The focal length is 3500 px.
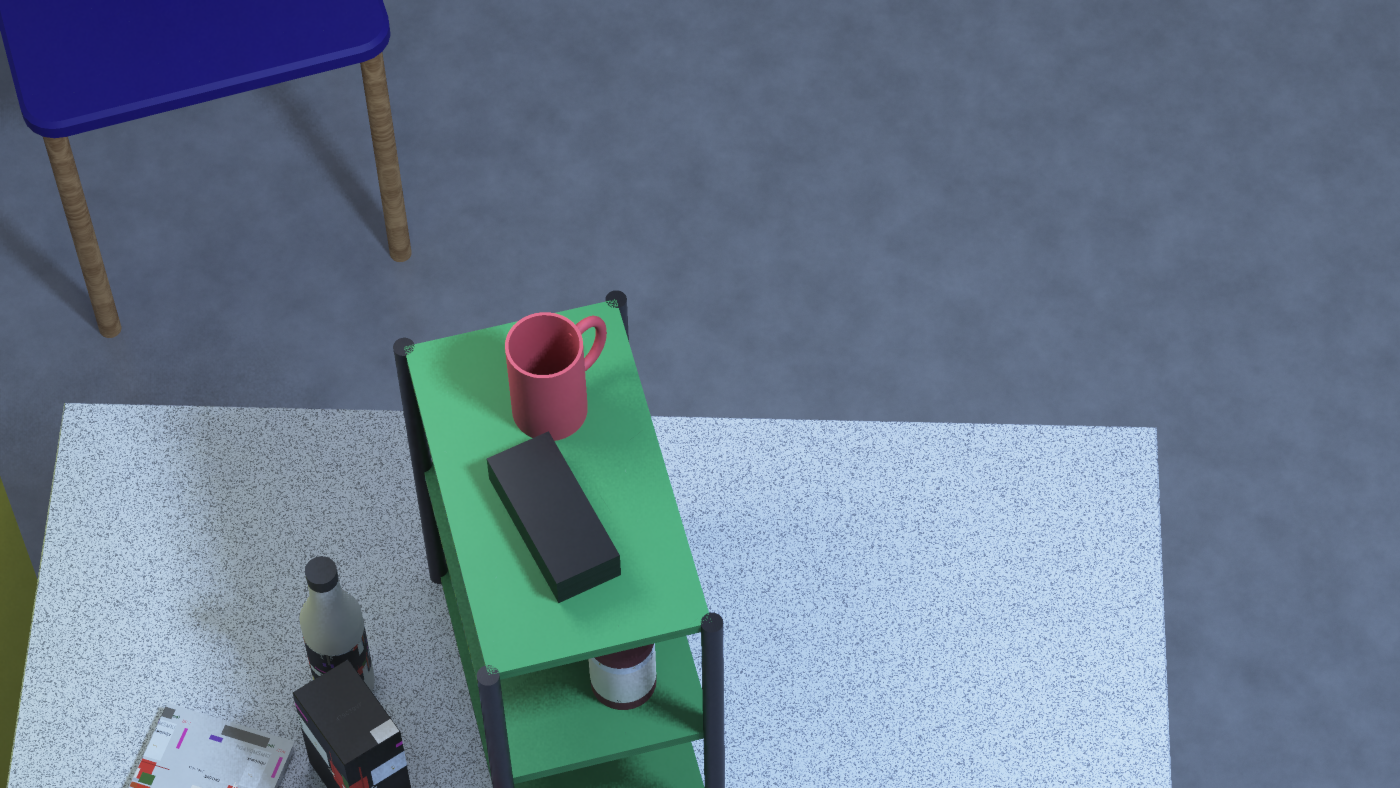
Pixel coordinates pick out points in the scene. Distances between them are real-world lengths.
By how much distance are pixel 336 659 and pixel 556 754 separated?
11.66 inches

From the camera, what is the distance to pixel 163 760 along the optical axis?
341.6 centimetres

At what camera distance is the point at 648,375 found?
4.381 metres

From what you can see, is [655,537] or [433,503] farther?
[433,503]

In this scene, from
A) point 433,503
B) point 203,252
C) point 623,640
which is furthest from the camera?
point 203,252

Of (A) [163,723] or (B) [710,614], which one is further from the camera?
(A) [163,723]

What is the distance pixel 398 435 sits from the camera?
3.626 meters

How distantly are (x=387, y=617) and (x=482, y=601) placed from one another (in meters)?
0.500

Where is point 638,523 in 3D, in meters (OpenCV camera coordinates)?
(-0.054, 0.114, 3.071)

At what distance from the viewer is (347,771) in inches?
128.84

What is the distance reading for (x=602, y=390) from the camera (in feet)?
10.313

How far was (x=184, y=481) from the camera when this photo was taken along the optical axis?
11.811 feet

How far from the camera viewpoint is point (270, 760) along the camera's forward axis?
11.204 feet

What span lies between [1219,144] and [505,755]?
1.797m

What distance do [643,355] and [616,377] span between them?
124.7cm

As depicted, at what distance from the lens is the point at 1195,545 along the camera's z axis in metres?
4.246

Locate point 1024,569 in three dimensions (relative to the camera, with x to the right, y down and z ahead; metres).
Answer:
(0.328, 0.177, 3.535)
